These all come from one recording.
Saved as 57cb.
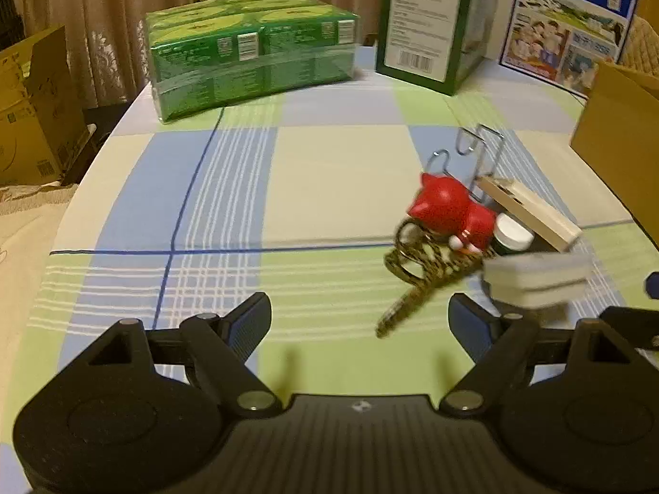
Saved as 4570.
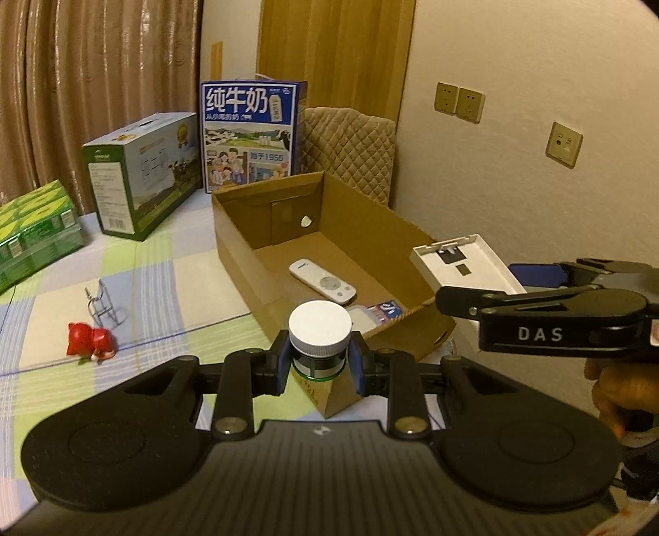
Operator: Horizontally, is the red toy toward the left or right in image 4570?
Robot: Left.
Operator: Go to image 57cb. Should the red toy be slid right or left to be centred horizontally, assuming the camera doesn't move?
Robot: Left.
